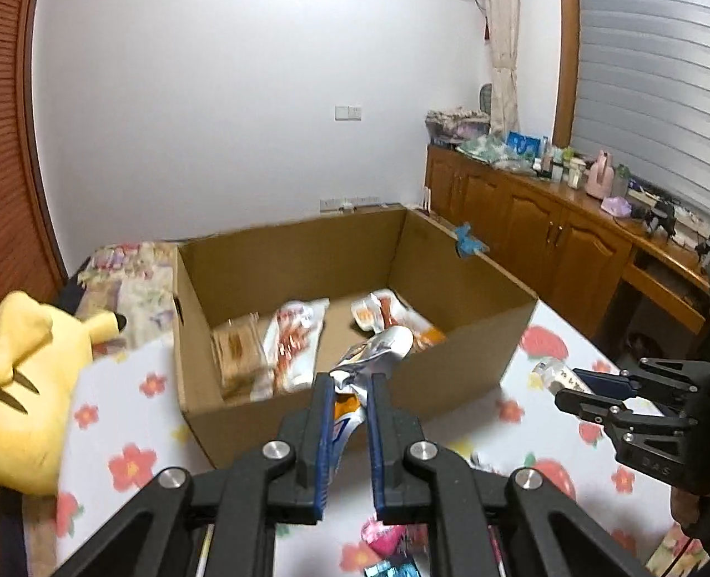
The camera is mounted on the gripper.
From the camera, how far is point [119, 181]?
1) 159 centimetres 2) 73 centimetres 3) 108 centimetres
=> 1
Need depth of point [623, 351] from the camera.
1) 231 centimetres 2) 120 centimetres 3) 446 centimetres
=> 2
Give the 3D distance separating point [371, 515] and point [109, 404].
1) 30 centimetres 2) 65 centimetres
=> 1
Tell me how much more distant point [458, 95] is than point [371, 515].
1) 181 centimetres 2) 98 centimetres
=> 1
